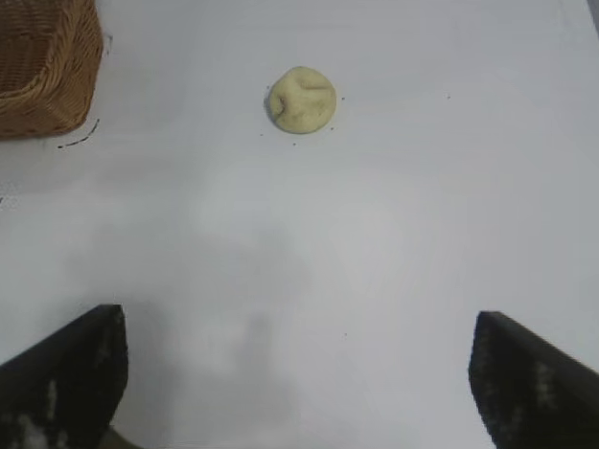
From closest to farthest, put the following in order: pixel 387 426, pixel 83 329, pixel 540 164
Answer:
pixel 83 329 → pixel 387 426 → pixel 540 164

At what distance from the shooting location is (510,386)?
0.104m

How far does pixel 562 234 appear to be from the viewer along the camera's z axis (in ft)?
1.281

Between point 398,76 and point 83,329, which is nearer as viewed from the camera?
point 83,329

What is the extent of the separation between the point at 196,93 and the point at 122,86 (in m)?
0.079

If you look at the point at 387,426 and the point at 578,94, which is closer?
the point at 387,426

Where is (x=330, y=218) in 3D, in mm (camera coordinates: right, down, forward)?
(26, -5, 414)

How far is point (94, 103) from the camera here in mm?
489

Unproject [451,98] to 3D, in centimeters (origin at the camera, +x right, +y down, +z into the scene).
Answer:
(14.1, -11.8, 45.6)

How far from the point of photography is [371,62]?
48.1 cm

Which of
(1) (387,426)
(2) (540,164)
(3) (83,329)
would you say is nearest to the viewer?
(3) (83,329)

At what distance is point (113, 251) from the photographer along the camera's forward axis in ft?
1.378

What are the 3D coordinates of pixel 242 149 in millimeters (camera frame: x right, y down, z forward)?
(-52, -69, 451)

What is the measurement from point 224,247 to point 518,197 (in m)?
0.246

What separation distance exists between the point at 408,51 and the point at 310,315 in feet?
0.922

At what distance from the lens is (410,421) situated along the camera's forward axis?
34.5cm

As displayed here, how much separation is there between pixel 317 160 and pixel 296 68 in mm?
85

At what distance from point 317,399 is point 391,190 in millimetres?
180

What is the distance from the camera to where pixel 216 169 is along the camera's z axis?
1.457 ft

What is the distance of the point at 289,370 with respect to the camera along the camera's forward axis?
366 mm

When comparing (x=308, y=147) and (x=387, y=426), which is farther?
(x=308, y=147)

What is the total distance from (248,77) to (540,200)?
290 millimetres

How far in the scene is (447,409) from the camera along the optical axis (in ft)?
1.136
